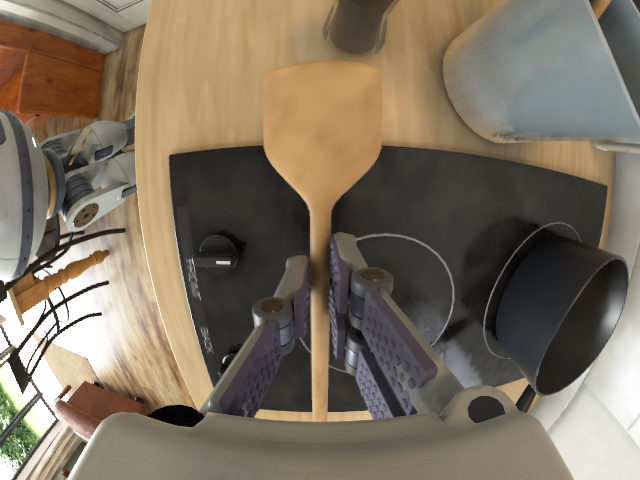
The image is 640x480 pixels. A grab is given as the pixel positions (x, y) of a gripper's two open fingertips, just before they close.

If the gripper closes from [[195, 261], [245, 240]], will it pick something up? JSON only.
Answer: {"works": true}

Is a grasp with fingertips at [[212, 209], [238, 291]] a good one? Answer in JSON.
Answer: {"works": true}

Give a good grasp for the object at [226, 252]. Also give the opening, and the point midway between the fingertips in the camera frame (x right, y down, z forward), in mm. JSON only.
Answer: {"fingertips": [[190, 259], [253, 246]], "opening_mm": 60, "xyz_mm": [-81, 11, 200]}

